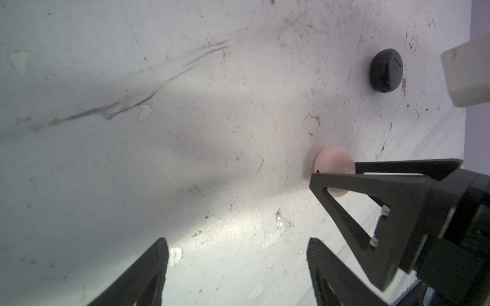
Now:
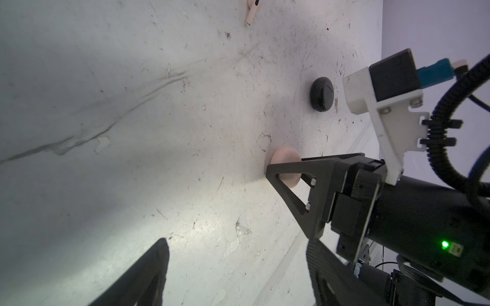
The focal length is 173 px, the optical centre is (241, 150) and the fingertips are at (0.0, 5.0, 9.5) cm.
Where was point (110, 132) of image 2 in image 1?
[151, 101]
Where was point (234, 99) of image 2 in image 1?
[278, 73]
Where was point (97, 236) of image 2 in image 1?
[138, 203]
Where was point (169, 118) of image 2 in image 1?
[208, 90]
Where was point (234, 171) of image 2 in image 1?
[276, 154]
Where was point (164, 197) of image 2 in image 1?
[201, 173]
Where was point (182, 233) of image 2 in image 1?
[218, 214]
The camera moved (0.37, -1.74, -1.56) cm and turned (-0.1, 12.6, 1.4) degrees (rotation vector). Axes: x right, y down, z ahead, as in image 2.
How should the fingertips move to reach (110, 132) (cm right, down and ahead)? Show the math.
Same point in image 1: (151, 101)
Lens distortion: small
Without the rotation = (151, 101) rotated by (0.1, -12.6, -1.4) degrees = (94, 96)
Disparity in y = 96 - 132 = -36 px
Pixels from centre = 96 - 150 = -54 px
Depth = (focal length * move down - pixels from centre * move ahead) / disparity = (173 * (-1.74) - (-54) * (-1.56)) / (-36) = (-301.02 - 84.24) / (-36) = -385.26 / (-36) = 10.7 cm
Right of the camera = (x - centre x) * depth / focal length = (110 - 241) * 10.7 / 173 = -8.1 cm
Down from the camera = (y - centre y) * depth / focal length = (132 - 150) * 10.7 / 173 = -1.1 cm
From the fingertips = (right, down, depth) - fingertips = (-8.1, -1.1, 10.7) - (0.0, 5.0, 9.5) = (-8.1, -6.1, 1.2) cm
Would closing now pinch that exact spot? no
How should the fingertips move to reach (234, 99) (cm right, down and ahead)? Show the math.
Same point in image 1: (278, 73)
Lens distortion: small
Without the rotation = (278, 73) rotated by (0.1, -12.6, -1.4) degrees = (238, 74)
Disparity in y = 74 - 99 = -25 px
Pixels from centre = 74 - 150 = -76 px
Depth = (focal length * move down - pixels from centre * move ahead) / disparity = (173 * (-1.74) - (-76) * (-1.56)) / (-25) = (-301.02 - 118.56) / (-25) = -419.58 / (-25) = 16.8 cm
Right of the camera ≈ -0.6 cm
Down from the camera ≈ -4.7 cm
From the fingertips = (right, down, depth) - fingertips = (-0.6, -4.7, 16.8) - (0.0, 5.0, 9.5) = (-0.6, -9.7, 7.3) cm
Would closing now pinch that exact spot? no
